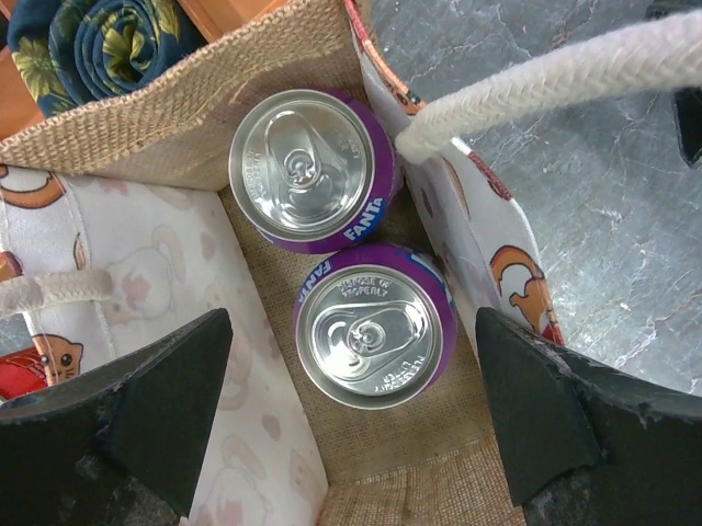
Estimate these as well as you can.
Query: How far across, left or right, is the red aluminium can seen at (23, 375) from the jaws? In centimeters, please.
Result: left: 15.2 cm
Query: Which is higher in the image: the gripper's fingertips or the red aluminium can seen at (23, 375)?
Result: the gripper's fingertips
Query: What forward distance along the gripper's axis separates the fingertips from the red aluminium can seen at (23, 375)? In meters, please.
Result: 0.005 m
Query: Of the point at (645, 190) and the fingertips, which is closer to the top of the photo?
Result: the point at (645, 190)
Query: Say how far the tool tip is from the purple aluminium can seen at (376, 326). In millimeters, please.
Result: 11 mm
